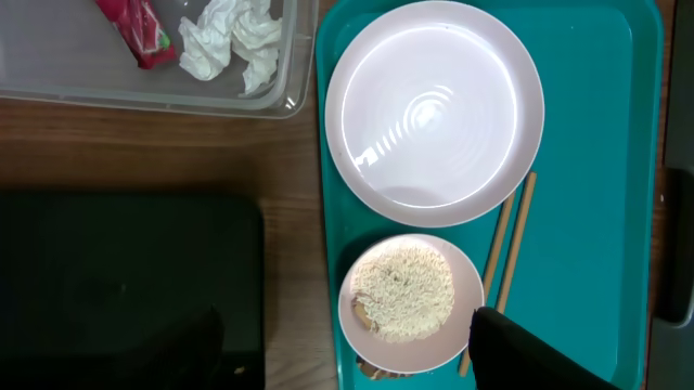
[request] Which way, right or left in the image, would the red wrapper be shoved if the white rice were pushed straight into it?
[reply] Left
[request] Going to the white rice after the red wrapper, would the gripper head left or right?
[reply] Right
